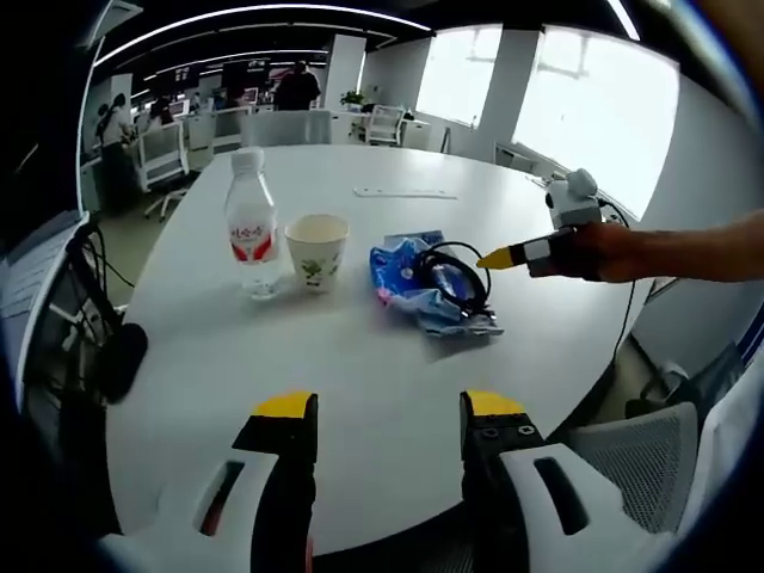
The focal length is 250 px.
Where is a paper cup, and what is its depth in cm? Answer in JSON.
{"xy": [316, 248], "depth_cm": 25.4}
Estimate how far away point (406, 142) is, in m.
3.18
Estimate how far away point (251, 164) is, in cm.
18.1
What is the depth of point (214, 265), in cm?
30.4
